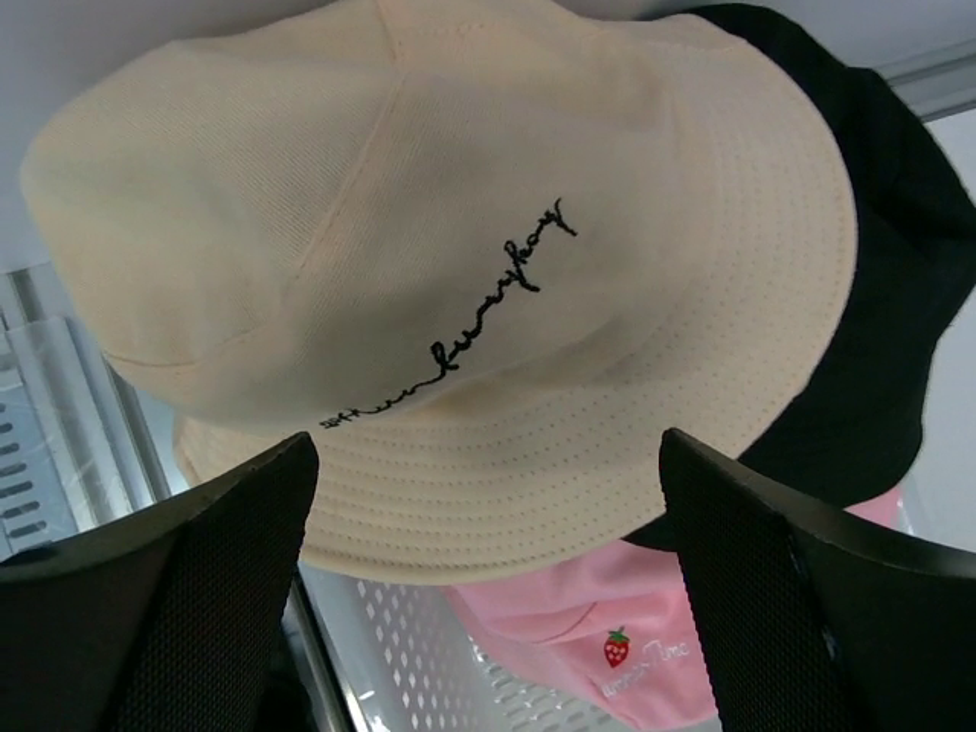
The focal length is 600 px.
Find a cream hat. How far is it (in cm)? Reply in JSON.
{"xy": [458, 229], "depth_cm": 12.7}
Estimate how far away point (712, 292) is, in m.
0.172
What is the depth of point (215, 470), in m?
0.231
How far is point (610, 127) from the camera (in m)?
0.147
